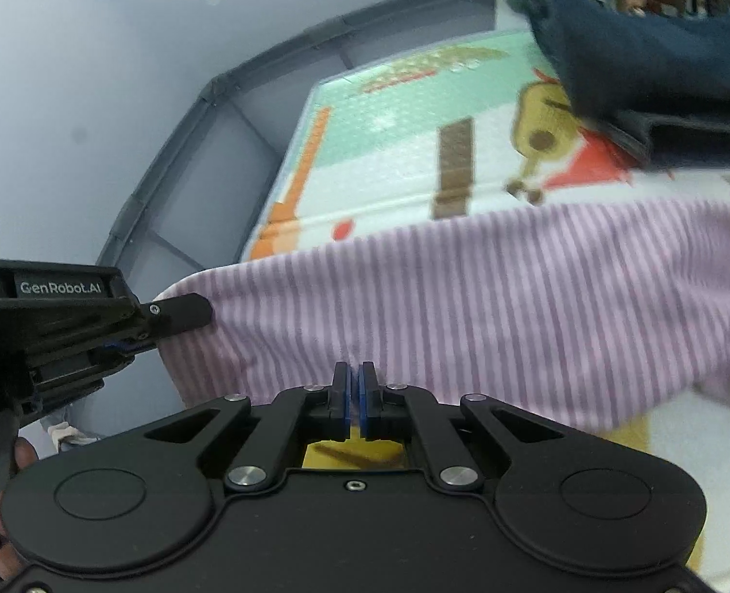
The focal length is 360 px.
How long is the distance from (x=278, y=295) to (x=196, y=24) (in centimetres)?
151.2

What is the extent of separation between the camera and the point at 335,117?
0.420 m

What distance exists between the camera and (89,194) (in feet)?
2.909

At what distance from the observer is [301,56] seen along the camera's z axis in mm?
1168

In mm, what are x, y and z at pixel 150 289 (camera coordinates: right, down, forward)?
(-755, -24, 1115)

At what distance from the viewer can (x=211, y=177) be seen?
1.345 meters

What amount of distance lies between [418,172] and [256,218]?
1.414m

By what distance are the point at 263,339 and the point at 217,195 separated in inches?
54.76

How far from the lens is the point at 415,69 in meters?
0.394

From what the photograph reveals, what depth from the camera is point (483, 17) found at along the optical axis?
0.871m

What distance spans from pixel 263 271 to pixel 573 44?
28.2cm

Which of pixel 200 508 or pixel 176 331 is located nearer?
pixel 200 508

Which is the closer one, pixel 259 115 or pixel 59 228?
pixel 59 228

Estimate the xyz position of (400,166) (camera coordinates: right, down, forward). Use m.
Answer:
(0.033, -0.121, 0.320)

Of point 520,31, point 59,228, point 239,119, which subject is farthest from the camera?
point 239,119

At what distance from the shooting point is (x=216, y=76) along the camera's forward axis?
1257 mm

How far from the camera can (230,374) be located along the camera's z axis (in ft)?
0.606
